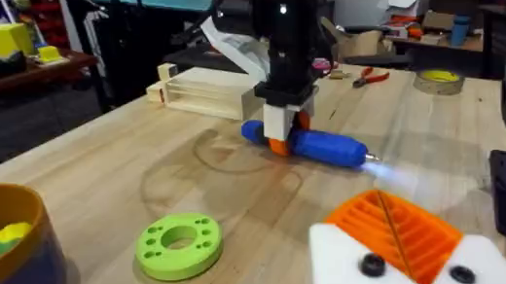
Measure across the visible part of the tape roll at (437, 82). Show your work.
Actual size ~ 10.0 cm
Edge pixels: (415, 79), (462, 85)
Size in pixels = sqrt((462 - 415)**2 + (85 - 79)**2) = 47 px
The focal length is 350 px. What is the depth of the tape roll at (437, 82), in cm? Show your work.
Depth = focal length * actual size / size in pixels = 350 * 10.0 / 47 = 74.5 cm
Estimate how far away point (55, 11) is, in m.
3.18
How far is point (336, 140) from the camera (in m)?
0.52
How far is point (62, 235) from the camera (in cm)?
41.2
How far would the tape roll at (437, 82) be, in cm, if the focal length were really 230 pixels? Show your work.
Depth = focal length * actual size / size in pixels = 230 * 10.0 / 47 = 48.9 cm
